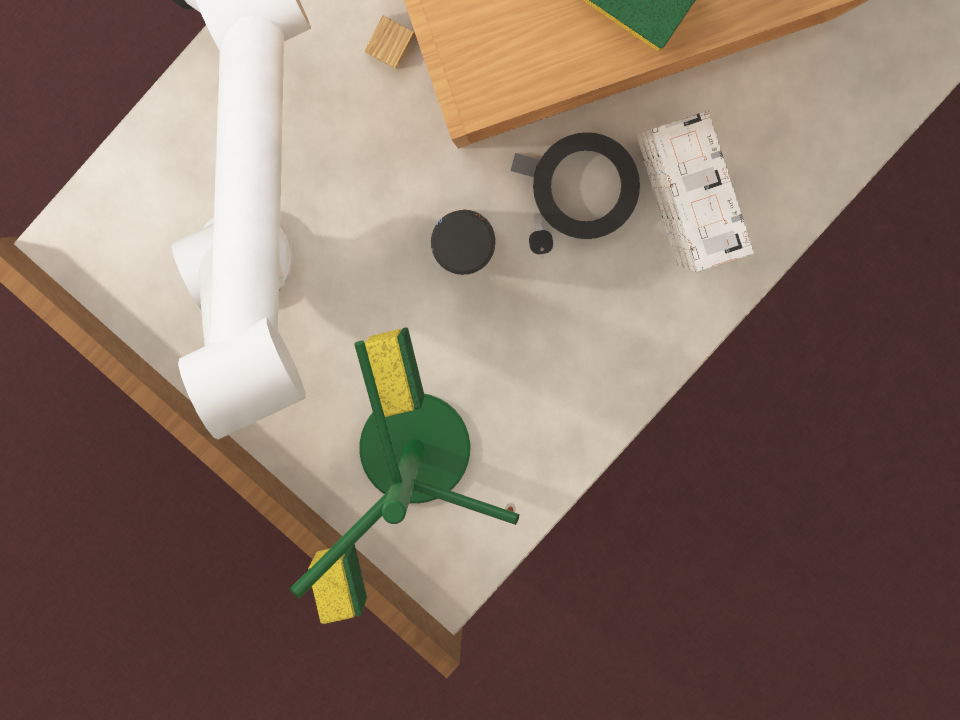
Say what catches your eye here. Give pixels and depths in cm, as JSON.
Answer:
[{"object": "sponge", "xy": [395, 371], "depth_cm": 186.5}, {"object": "box", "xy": [695, 193], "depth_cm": 197.7}]

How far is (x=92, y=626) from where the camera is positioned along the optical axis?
2.987 metres

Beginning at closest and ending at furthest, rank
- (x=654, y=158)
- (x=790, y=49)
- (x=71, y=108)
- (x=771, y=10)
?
(x=771, y=10) < (x=654, y=158) < (x=790, y=49) < (x=71, y=108)

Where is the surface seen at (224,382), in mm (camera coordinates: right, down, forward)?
(-222, 20, 1771)

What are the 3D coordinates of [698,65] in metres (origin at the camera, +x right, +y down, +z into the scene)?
(0.235, -0.316, 2.186)

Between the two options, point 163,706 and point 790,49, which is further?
point 163,706

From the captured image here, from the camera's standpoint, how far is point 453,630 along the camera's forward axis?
2236mm

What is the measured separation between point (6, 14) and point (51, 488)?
0.687 meters

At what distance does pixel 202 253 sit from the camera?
2.022 meters

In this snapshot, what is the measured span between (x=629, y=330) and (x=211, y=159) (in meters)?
0.488

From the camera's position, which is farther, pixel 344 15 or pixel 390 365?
pixel 344 15

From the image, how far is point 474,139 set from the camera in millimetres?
2180

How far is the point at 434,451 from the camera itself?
2206mm

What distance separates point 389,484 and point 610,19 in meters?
0.608

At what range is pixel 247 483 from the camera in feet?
6.940

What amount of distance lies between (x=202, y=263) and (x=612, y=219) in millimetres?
451

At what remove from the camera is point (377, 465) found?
2.208m

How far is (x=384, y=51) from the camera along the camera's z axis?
7.096 feet
